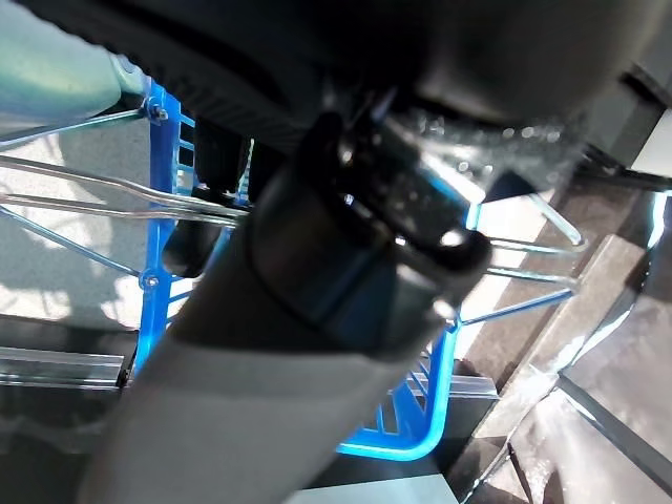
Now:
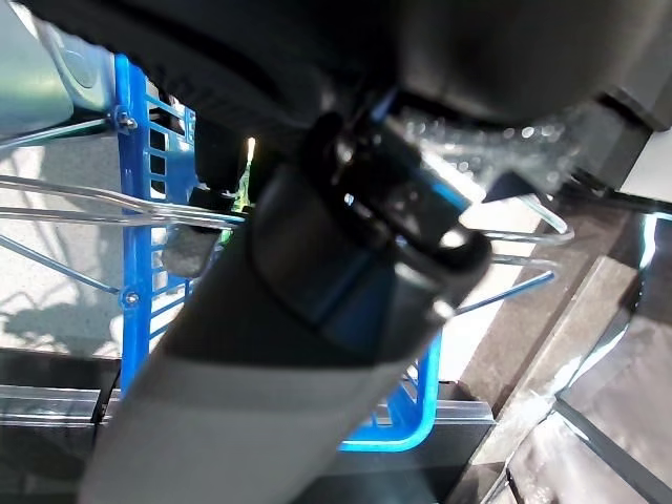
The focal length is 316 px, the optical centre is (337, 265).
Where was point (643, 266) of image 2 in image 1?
[650, 245]
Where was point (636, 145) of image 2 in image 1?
[649, 122]
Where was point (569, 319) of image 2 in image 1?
[575, 298]
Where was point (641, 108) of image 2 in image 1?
[654, 84]
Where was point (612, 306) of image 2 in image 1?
[618, 285]
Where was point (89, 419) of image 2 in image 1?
[114, 382]
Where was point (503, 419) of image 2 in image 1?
[506, 394]
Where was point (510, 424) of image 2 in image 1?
[513, 400]
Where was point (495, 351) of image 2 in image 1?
[500, 329]
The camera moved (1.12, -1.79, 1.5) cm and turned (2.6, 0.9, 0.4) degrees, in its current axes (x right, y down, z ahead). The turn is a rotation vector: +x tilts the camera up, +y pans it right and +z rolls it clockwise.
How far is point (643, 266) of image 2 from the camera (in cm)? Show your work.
In image 1: (650, 245)
Lens distortion: small
With the camera's turn undone = (650, 245) rotated by (-2.6, -0.9, -0.4) degrees = (640, 257)
Shift in y = 257 - 266 = -9 px, too small to triangulate
Depth ≈ 68.5 cm
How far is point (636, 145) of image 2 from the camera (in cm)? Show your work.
In image 1: (649, 122)
Lens distortion: small
With the camera's turn undone = (649, 122) rotated by (-2.6, -0.9, -0.4) degrees = (633, 139)
Shift in y = 139 - 145 = -6 px, too small to triangulate
Depth ≈ 52.9 cm
